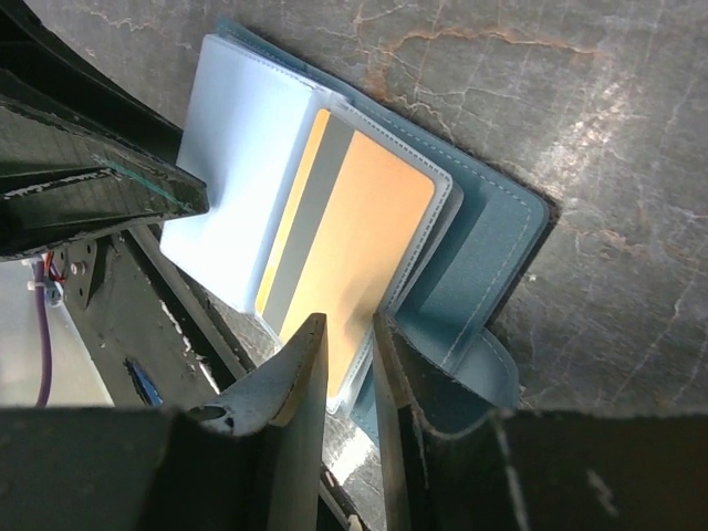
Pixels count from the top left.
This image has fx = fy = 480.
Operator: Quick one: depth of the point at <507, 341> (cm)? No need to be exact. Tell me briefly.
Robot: The point at <507, 341> has a depth from the camera of 14 cm.
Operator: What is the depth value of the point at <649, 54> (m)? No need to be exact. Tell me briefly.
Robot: The distance from the camera to the point at <649, 54> is 0.11 m.
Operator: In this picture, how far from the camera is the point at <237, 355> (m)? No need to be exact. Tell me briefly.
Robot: From where the picture was taken, the point at <237, 355> is about 0.24 m away.
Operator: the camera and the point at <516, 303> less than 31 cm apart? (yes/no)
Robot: Yes
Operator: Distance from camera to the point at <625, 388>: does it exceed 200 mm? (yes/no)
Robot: No
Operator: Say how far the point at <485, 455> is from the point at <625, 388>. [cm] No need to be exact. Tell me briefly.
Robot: Going straight from the point at <485, 455> to the point at <625, 388> covers 10 cm.
